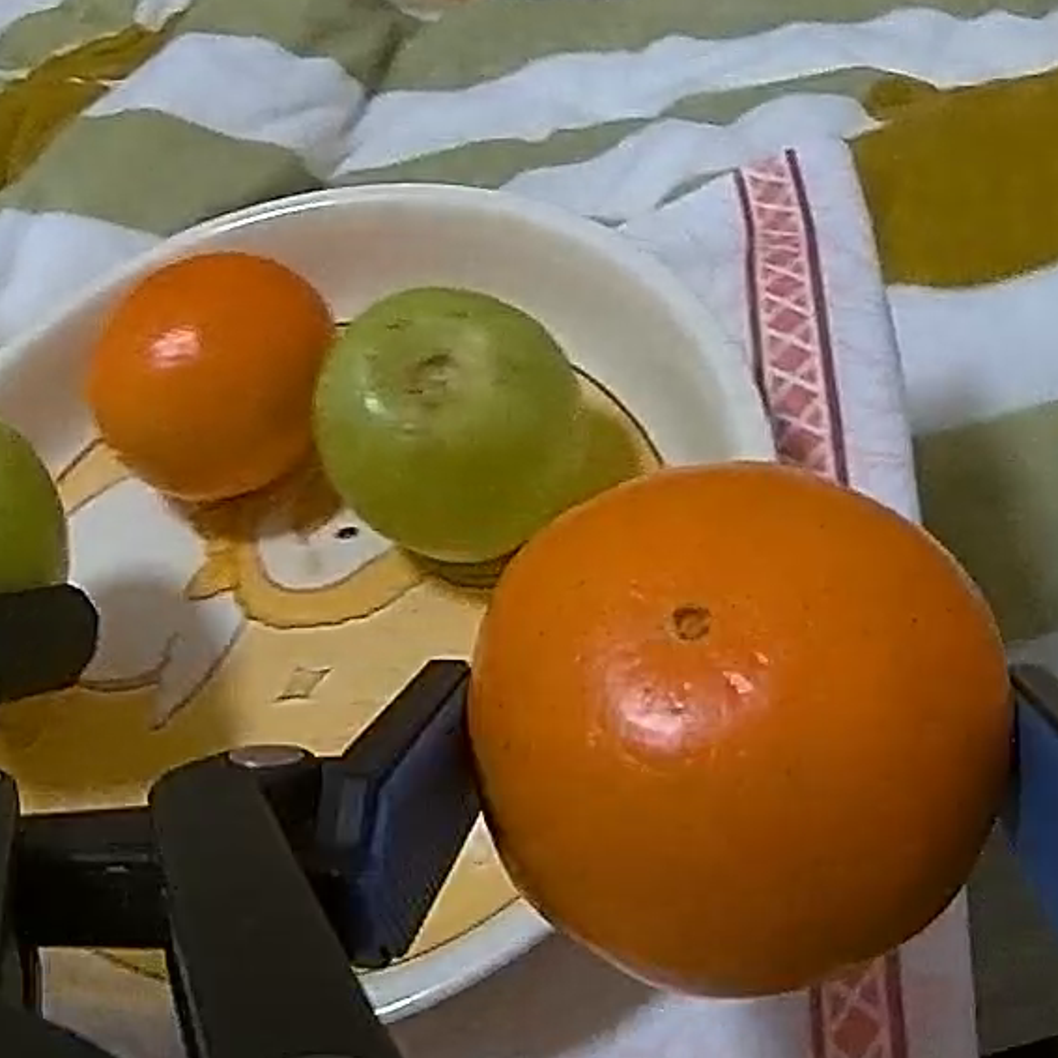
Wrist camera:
depth to the big orange - 112 millimeters
the big orange width (real) - 49 millimeters
